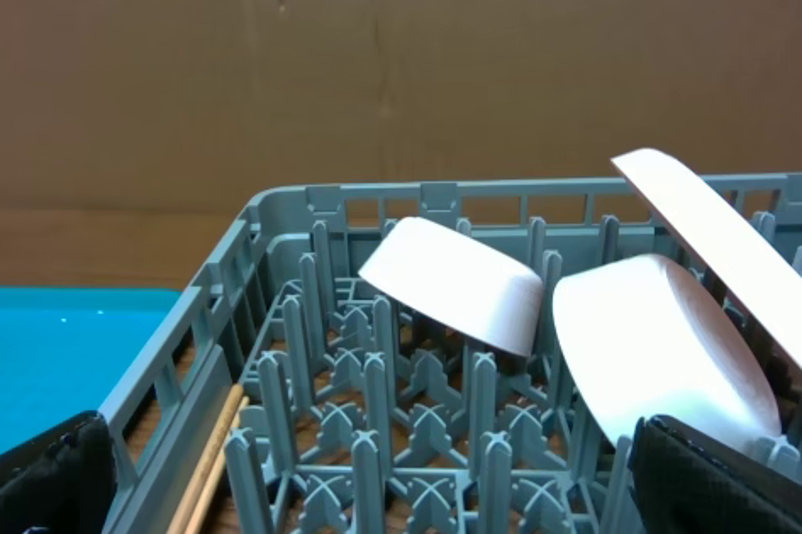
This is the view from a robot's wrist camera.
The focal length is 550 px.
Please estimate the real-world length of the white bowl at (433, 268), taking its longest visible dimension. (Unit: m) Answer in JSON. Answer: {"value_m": 0.099}
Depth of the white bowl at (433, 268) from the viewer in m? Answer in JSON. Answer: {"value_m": 0.309}
